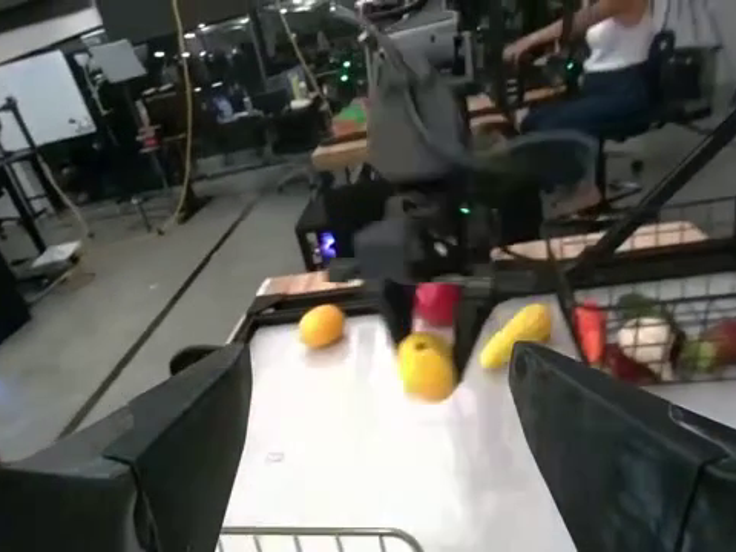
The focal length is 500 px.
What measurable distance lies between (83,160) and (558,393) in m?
5.32

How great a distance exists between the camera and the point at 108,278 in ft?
11.88

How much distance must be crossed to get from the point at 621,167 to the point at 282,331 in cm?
308.3

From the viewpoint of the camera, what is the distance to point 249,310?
84.1 centimetres

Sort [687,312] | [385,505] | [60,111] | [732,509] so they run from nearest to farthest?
[732,509]
[385,505]
[687,312]
[60,111]

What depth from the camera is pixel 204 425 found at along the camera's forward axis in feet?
0.24

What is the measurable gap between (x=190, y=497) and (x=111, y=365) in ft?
9.08

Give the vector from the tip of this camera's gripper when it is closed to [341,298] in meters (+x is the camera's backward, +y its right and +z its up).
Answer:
(-0.727, -0.050, -0.017)

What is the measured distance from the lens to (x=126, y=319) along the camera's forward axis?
2.93 m

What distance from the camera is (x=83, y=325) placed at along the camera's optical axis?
2.96 m

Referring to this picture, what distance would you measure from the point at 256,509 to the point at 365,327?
331mm

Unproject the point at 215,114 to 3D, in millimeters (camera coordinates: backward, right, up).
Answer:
(-4131, -1300, 1371)

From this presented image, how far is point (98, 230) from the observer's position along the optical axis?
483.1 cm

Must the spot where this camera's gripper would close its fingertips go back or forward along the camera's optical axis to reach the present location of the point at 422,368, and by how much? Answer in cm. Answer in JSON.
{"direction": "forward", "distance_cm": 28.1}

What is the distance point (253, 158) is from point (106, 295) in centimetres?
225.5

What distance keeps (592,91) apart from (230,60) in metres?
3.14

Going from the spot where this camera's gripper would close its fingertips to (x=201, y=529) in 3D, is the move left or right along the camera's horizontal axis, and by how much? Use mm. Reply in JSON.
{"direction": "left", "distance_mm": 29}

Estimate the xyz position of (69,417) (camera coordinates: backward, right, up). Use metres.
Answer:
(-2.123, -1.343, -0.638)

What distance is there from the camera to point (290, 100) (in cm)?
393.9

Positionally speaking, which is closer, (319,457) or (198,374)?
(198,374)

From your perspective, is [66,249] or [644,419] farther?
[66,249]

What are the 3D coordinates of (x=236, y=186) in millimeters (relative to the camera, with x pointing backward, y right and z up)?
(-5205, -1404, 953)

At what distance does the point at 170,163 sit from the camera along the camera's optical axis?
4635mm

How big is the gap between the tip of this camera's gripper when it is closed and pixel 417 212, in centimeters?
22.8

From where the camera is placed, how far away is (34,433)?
2068mm

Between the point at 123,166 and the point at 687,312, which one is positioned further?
the point at 123,166

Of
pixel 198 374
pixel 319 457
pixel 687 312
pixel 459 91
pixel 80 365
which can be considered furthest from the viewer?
pixel 80 365
